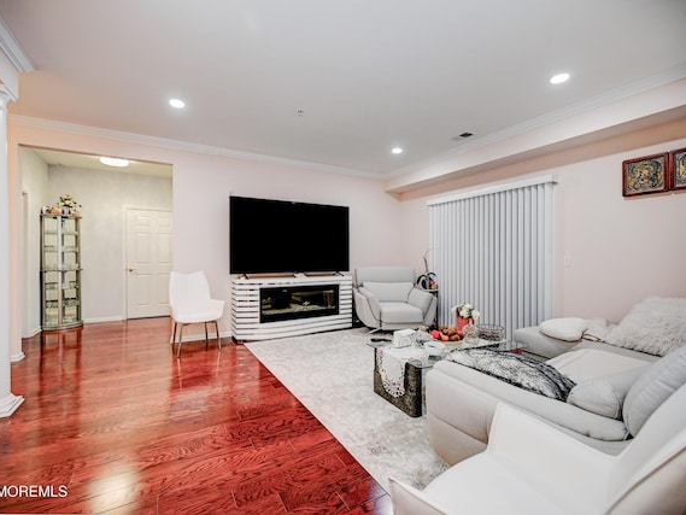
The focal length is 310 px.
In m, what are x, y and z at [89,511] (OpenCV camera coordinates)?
(-1.18, 1.18, 1.42)

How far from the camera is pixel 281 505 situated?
4.91 feet

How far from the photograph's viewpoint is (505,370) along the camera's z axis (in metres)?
1.55

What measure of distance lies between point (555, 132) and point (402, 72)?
1940mm

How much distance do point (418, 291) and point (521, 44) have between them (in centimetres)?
334

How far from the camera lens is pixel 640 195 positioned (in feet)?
10.2

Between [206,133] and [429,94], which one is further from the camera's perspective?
[206,133]

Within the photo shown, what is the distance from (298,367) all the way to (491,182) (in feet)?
11.6

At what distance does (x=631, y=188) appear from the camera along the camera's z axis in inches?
124

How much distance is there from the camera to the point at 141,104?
119 inches

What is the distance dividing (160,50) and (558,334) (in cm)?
396

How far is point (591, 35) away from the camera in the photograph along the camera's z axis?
2185 millimetres

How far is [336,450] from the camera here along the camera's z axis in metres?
1.93

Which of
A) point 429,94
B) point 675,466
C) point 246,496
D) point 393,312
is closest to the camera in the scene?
point 675,466

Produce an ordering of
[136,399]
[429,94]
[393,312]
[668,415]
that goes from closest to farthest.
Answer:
1. [668,415]
2. [136,399]
3. [429,94]
4. [393,312]

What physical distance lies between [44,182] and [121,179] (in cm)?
106

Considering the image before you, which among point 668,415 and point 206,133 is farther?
point 206,133

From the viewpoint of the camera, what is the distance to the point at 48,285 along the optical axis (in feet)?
15.6

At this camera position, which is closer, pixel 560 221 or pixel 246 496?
pixel 246 496

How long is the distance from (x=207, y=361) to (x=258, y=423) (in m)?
1.54

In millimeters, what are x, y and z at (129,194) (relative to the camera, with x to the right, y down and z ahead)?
(-3926, -1149, 5636)

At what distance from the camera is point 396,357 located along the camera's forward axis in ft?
7.96

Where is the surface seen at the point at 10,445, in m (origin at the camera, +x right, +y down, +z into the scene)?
(-2.07, 1.17, 1.88)
